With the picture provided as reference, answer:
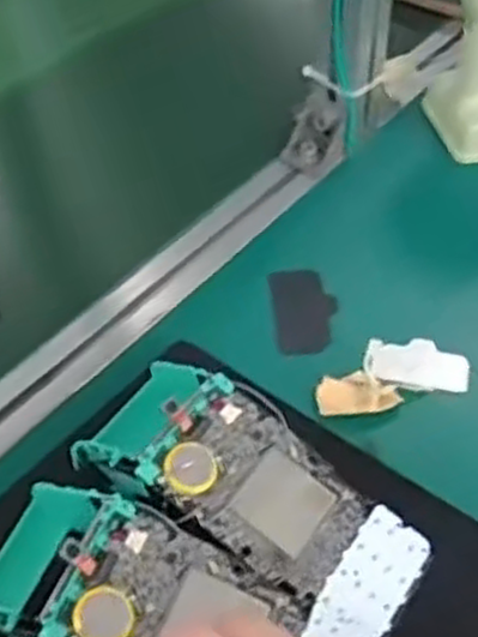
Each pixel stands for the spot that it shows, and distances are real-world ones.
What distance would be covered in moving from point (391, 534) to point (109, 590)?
0.138m

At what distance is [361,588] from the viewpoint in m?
0.417

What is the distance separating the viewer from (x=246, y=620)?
1.098ft

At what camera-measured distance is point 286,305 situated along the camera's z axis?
1.865 feet

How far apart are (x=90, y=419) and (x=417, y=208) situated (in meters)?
0.286

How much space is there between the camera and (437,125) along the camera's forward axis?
2.216ft

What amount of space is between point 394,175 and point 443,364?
0.612 feet

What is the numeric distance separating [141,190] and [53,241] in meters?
0.208

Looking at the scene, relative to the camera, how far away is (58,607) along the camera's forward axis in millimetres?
375

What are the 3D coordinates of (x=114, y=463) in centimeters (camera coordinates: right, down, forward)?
(-5.8, 6.8, 42.6)

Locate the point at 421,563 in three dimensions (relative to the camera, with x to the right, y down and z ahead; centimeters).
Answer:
(8.8, 11.8, 43.1)

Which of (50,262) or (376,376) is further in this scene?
(50,262)

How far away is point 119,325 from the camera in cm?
55.8

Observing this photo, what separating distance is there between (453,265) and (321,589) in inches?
11.05

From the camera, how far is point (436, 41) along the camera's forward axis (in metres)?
0.766

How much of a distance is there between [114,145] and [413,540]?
55.5 centimetres

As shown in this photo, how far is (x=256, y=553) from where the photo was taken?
413 mm

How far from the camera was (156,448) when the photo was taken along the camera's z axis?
1.397ft

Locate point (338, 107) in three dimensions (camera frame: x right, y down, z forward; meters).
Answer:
(0.072, -0.153, 0.644)
